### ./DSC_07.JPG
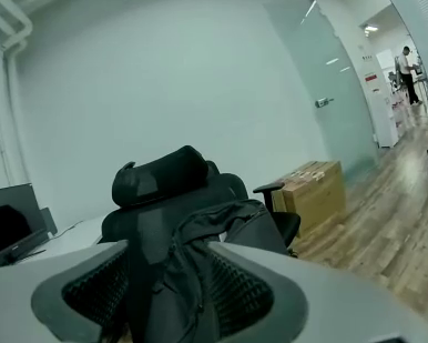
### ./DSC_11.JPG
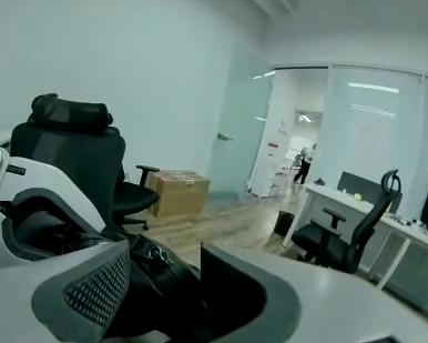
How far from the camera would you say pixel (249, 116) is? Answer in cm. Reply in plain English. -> Around 290 cm.
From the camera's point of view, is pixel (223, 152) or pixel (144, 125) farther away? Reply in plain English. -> My answer is pixel (223, 152).
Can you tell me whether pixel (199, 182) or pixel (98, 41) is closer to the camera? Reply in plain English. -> The nearer one is pixel (98, 41).
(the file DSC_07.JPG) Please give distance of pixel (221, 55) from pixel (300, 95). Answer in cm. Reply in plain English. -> About 108 cm, straight-line.
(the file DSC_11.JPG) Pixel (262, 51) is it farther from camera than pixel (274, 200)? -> no
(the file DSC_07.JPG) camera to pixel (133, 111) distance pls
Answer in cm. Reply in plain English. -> Estimated at 143 cm.
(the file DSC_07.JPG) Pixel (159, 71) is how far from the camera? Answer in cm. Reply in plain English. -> Around 149 cm.
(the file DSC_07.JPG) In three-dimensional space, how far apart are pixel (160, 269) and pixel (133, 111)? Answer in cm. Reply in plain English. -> About 144 cm, straight-line.
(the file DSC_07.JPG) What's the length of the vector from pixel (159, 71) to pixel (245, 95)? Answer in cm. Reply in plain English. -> It comes to 96 cm.
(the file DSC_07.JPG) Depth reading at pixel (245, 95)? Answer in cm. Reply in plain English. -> Roughly 178 cm.
